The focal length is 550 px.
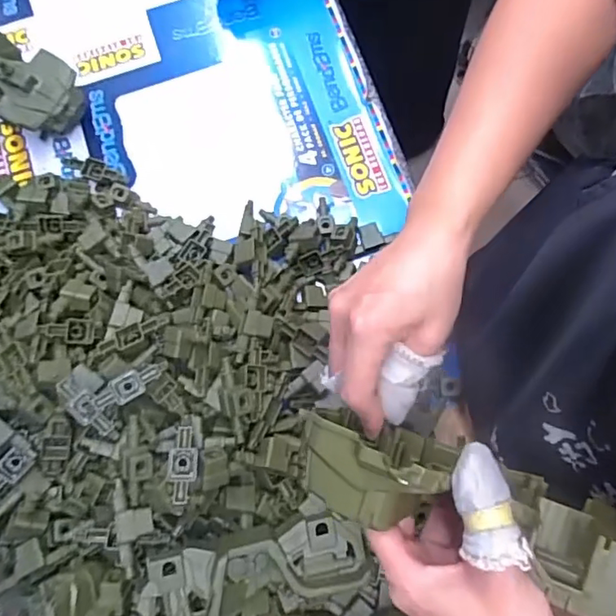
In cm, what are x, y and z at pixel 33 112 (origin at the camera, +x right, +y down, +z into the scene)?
(-26.0, -18.7, 52.4)

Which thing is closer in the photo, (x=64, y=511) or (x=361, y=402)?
(x=361, y=402)

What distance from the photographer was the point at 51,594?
434 millimetres

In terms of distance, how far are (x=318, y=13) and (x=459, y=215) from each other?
1.355ft

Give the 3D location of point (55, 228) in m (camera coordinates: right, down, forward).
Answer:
(-0.241, -0.079, 0.537)

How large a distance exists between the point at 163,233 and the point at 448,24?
1.153 m

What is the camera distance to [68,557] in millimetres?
456

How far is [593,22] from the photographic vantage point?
11.28 inches

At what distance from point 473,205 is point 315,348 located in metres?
0.221

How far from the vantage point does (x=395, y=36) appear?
137.4cm

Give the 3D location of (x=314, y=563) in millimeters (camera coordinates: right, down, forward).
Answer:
(6, 194, 436)

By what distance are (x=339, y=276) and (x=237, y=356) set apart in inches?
4.92

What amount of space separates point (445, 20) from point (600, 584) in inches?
55.41

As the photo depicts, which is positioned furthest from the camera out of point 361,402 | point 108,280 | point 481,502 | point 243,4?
point 243,4

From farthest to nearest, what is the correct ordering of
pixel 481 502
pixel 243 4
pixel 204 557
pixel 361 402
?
pixel 243 4, pixel 204 557, pixel 361 402, pixel 481 502

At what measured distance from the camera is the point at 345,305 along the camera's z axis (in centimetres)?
29.1

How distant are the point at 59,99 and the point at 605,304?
0.512 metres

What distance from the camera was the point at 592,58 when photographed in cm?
29.7

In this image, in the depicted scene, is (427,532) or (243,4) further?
(243,4)

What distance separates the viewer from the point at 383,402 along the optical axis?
30.3cm

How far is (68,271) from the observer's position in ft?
1.643

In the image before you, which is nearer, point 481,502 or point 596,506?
point 481,502

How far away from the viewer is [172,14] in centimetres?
60.7
